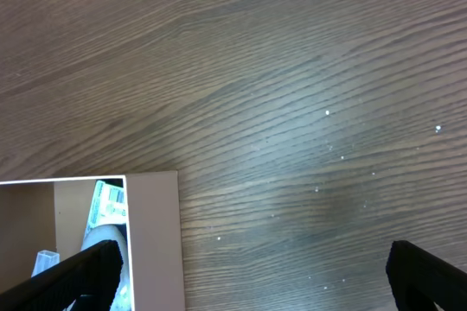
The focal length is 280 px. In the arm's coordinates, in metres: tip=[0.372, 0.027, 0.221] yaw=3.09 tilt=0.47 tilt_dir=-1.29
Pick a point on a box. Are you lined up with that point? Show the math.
Box: at (34, 211)
Going straight down, the gripper lands at: (284, 188)
Offset right in the picture ≈ -0.333 m
Offset up in the picture ≈ -0.039 m
Picture right, in the arm's axes = (cos(yaw), sin(yaw)) = (cos(3.09), sin(3.09)) = (-0.999, 0.052)
Picture up, in the arm's axes = (-sin(yaw), cos(yaw)) = (-0.052, -0.999)
Move = offset right * picture right + offset up * picture up = -0.333 * (-0.999, 0.052) + (-0.039) * (-0.052, -0.999) = (0.335, 0.022) m
Target = tip + move = (0.372, 0.027) + (0.335, 0.022) = (0.707, 0.049) m
Length of the move = sqrt(0.335^2 + 0.022^2) = 0.336 m
Lined up (within 0.02 m)? 0.336 >= 0.02, so no
